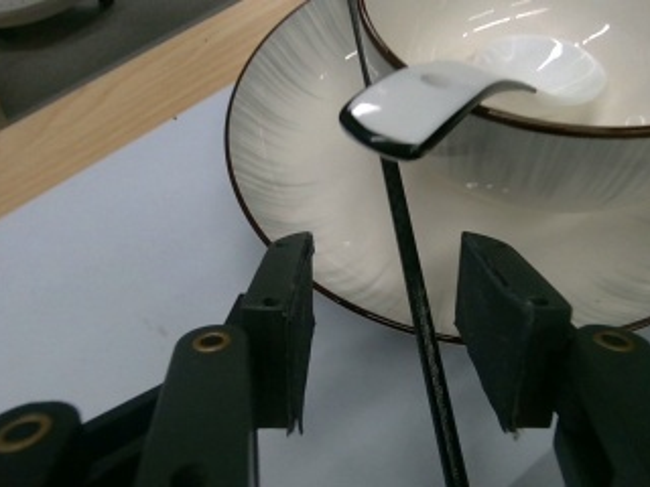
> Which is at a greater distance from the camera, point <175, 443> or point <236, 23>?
point <236, 23>
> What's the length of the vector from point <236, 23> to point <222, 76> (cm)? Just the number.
4.8
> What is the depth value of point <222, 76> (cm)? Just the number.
25.8
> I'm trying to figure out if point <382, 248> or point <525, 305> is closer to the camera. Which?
point <525, 305>
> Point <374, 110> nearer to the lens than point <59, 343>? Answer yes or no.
yes
